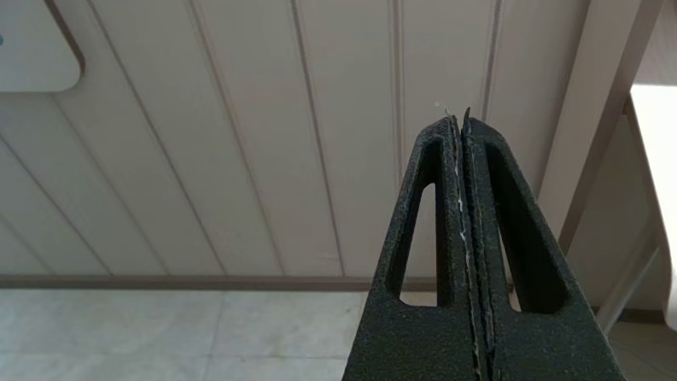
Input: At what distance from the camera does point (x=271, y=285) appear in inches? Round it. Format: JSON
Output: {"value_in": 47}
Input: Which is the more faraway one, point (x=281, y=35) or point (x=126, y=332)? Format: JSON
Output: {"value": "point (x=126, y=332)"}
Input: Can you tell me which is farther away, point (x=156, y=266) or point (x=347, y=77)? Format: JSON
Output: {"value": "point (x=156, y=266)"}
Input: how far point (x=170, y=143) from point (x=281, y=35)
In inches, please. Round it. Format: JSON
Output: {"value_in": 11}
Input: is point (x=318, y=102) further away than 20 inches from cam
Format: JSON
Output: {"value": true}
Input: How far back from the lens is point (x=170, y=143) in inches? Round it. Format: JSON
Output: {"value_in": 35}
